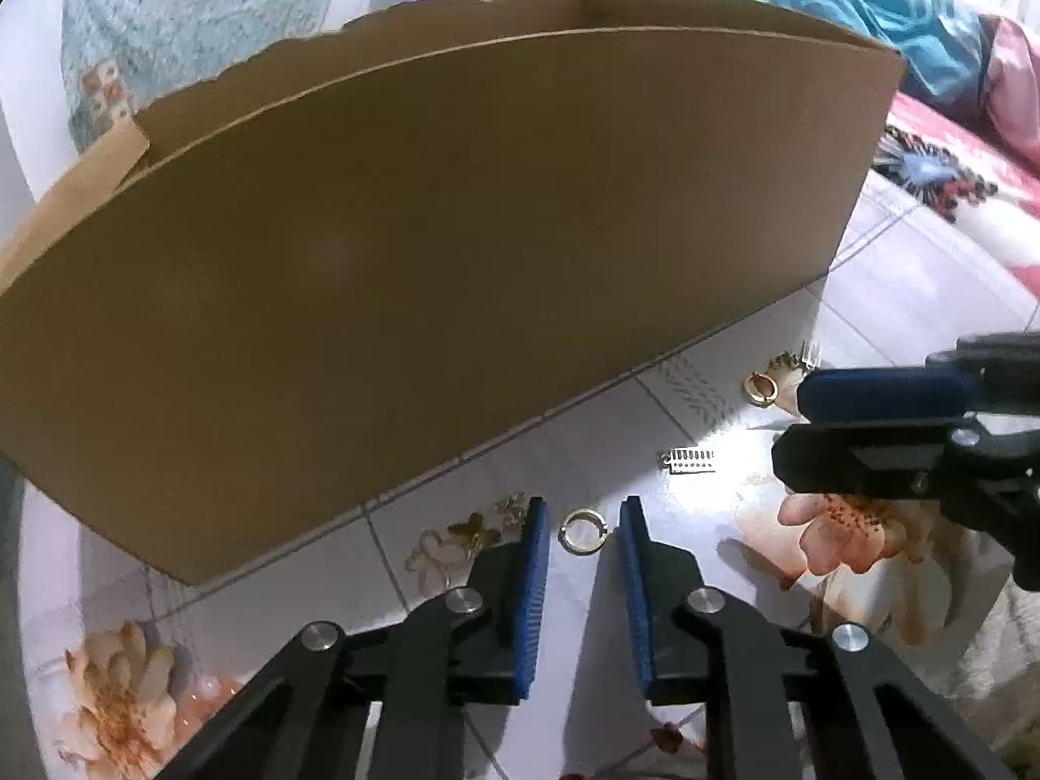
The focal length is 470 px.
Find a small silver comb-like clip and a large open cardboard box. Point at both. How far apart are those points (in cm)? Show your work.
Small silver comb-like clip: pixel (689, 458), depth ~ 14.5 cm
Large open cardboard box: pixel (427, 253), depth ~ 8.4 cm
Gap across the image ~ 7.8 cm
Depth gap = 14.5 - 8.4 = 6.1 cm
Straight-line distance = sqrt(gap across the image**2 + depth gap**2) = sqrt(7.8**2 + 6.1**2) = 9.9 cm
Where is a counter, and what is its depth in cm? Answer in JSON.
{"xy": [444, 476], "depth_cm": 14.0}
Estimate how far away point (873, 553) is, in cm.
12.3
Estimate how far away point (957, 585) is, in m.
0.113
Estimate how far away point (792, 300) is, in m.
0.191
